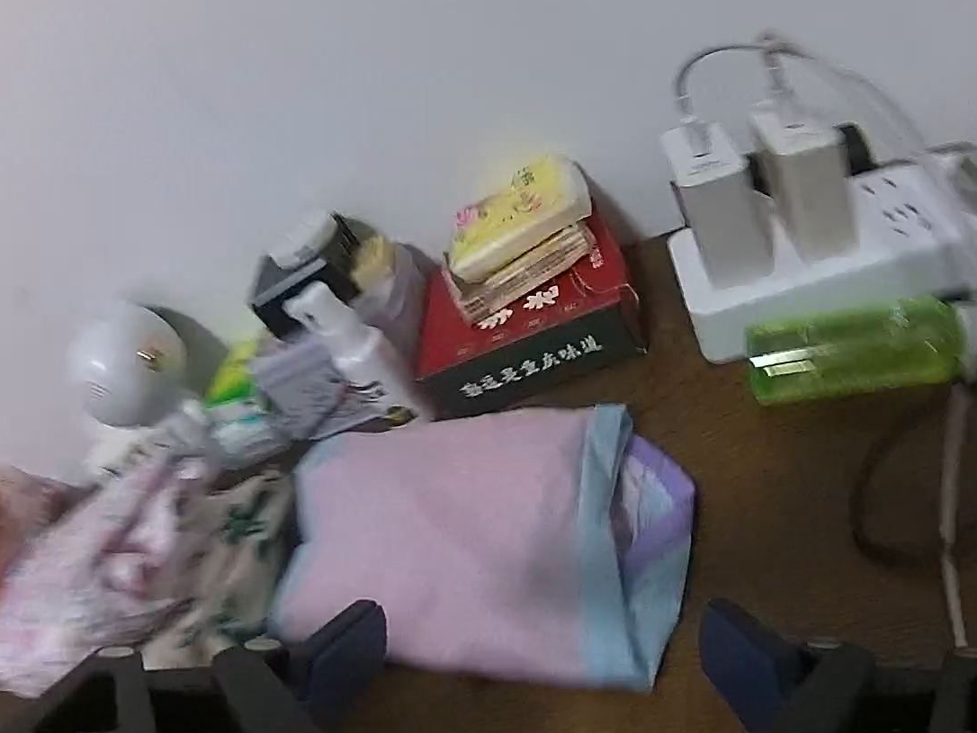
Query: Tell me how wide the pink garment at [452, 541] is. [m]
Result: The pink garment at [452, 541] measures 0.104 m across.
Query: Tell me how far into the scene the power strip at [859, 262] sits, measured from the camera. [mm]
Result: From the lens, the power strip at [859, 262] is about 242 mm away.
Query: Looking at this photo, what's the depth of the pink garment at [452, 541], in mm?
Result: In camera coordinates, the pink garment at [452, 541] has a depth of 248 mm.
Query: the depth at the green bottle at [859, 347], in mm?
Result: The green bottle at [859, 347] appears at a camera distance of 227 mm.
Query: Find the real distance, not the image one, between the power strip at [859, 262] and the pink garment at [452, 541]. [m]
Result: In the real scene, the power strip at [859, 262] and the pink garment at [452, 541] are separated by 0.196 m, point to point.
